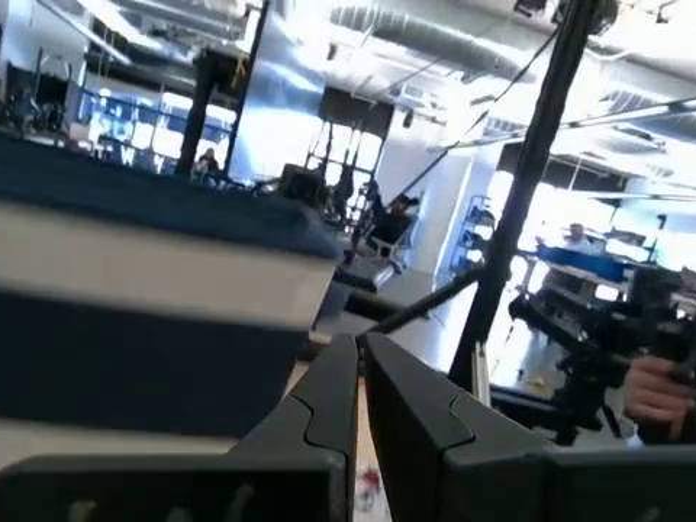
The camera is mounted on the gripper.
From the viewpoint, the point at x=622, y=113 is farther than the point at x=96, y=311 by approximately 400 cm.
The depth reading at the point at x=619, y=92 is 411 cm.
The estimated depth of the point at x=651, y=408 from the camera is 73 cm.
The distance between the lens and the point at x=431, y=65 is 439 cm.
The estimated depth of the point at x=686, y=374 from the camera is 75 cm.
